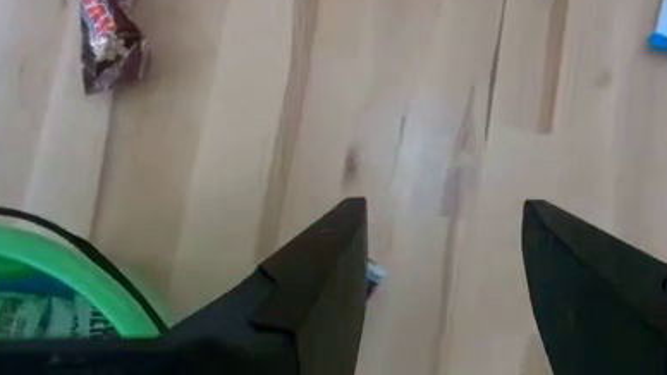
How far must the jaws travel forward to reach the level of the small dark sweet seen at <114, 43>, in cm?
20.5
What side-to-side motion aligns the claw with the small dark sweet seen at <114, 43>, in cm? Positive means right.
-16.7
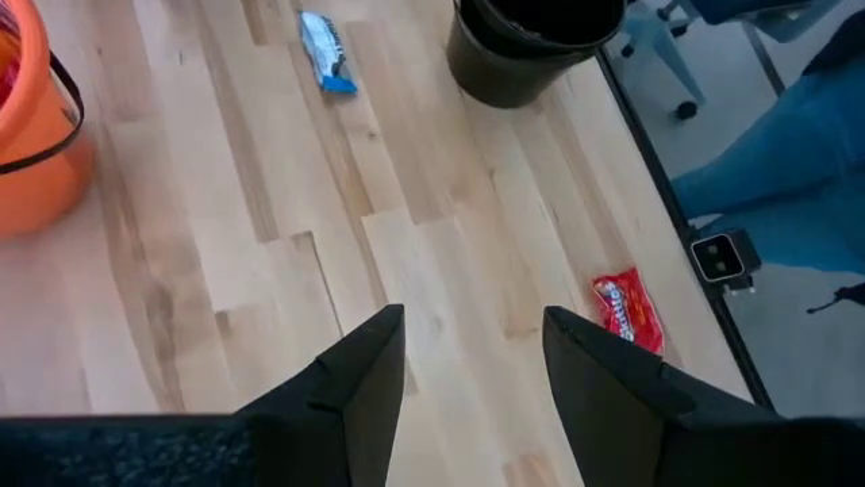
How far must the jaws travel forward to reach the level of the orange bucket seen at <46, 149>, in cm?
14.4
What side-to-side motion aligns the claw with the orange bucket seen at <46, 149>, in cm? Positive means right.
-22.4
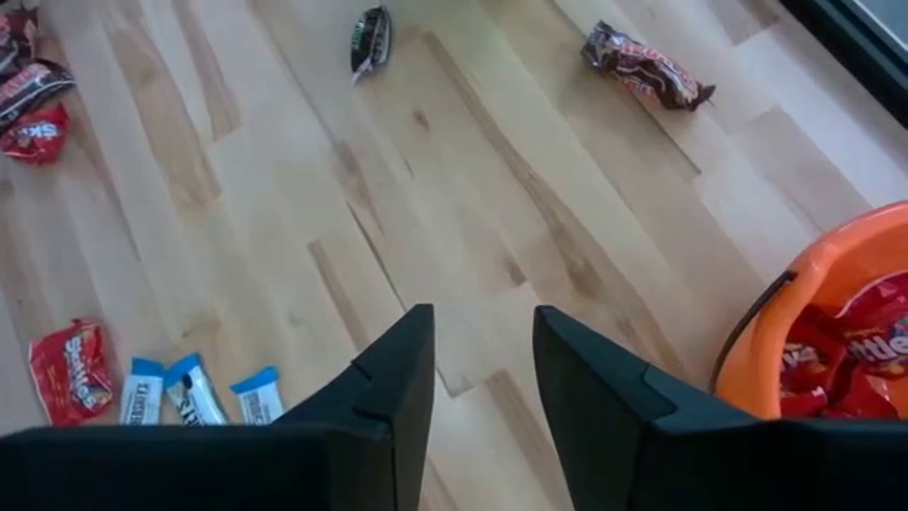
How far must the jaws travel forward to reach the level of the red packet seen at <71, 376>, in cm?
19.7
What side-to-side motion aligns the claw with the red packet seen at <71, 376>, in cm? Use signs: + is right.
-30.2
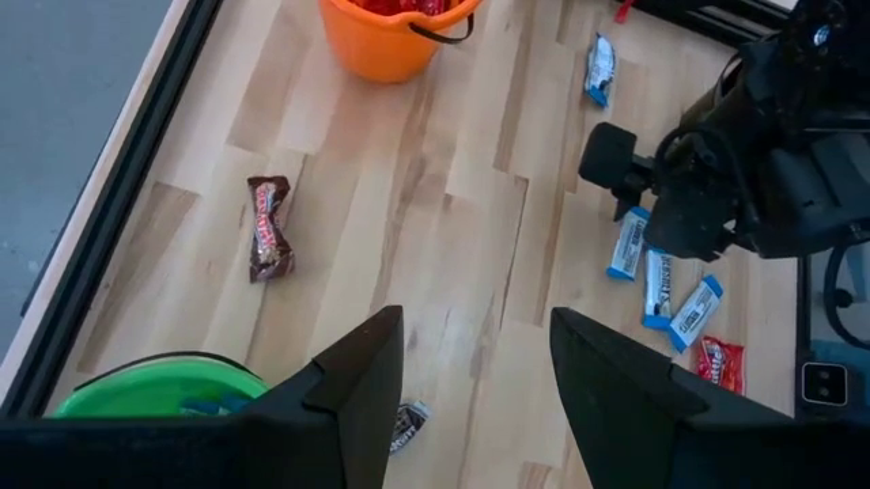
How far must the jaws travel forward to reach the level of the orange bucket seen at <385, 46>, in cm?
32.3
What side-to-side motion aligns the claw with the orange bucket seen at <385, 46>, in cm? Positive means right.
-5.8
